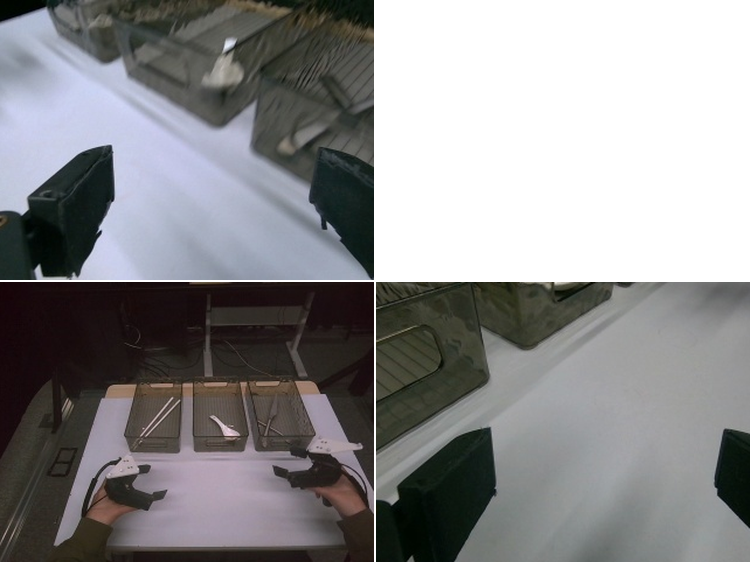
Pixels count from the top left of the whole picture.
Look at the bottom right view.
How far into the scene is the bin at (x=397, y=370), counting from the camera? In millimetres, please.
214
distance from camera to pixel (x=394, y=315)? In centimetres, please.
13.6
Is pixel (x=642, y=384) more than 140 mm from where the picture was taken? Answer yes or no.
Yes.
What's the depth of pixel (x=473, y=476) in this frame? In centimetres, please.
8.1
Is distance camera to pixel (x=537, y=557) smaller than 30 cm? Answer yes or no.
Yes.
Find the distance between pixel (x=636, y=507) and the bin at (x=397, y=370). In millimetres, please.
203
